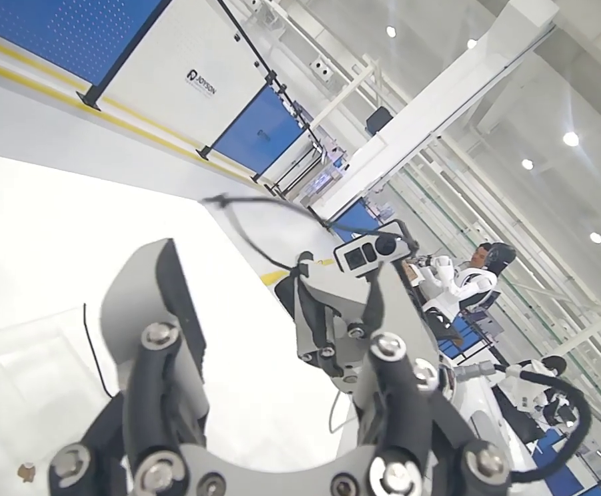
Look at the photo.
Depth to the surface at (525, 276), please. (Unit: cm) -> about 549 cm
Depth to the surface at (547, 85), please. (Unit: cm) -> about 421 cm
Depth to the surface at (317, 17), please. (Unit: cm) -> about 544 cm
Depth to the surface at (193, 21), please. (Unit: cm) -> about 226 cm
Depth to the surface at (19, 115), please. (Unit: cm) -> about 151 cm
